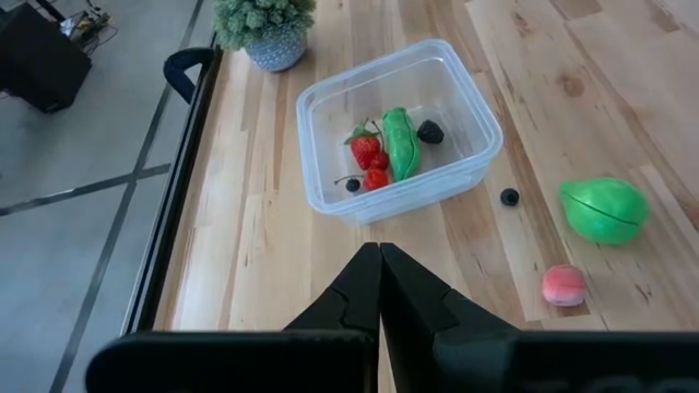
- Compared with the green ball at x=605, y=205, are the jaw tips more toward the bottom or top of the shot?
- Bottom.
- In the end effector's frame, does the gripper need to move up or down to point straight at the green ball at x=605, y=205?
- Down.
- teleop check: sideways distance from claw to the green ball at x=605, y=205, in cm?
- Right by 16 centimetres.
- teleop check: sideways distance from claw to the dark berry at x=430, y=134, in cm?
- Right by 7 centimetres.
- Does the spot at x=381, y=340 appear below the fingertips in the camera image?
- Yes.
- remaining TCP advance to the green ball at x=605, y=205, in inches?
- 5 inches.
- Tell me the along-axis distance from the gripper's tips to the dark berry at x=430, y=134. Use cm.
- 26 centimetres.
